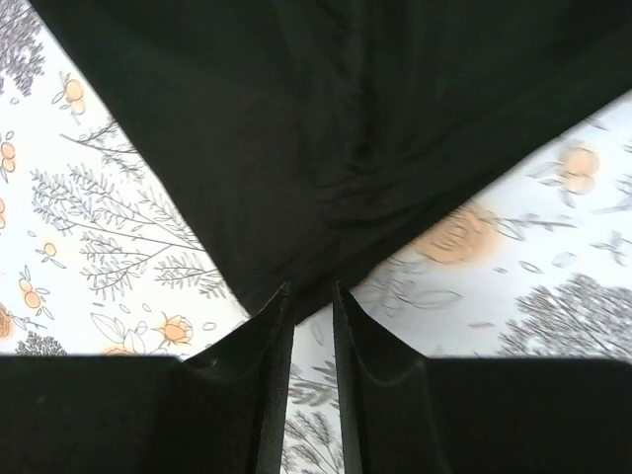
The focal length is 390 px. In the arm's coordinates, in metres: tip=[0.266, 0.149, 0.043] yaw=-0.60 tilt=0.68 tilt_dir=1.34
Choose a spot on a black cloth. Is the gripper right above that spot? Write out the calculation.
Black cloth: pixel (310, 130)
Spot straight below the gripper: (329, 271)
Error right in the picture ≈ -0.009 m
Error up in the picture ≈ 0.061 m
Picture right, in the arm's axes = (cos(yaw), sin(yaw)) = (cos(-0.60), sin(-0.60)) = (0.825, -0.565)
Picture up, in the arm's axes = (-sin(yaw), cos(yaw)) = (0.565, 0.825)
Move = error right × picture right + error up × picture up = -0.009 × (0.825, -0.565) + 0.061 × (0.565, 0.825) = (0.027, 0.055) m
Target = tip + move = (0.266, 0.149) + (0.027, 0.055) = (0.293, 0.204) m
Distance to move = √(0.027² + 0.055²) = 0.061 m
Lined up (within 0.02 m)? 0.061 ≥ 0.02, so no
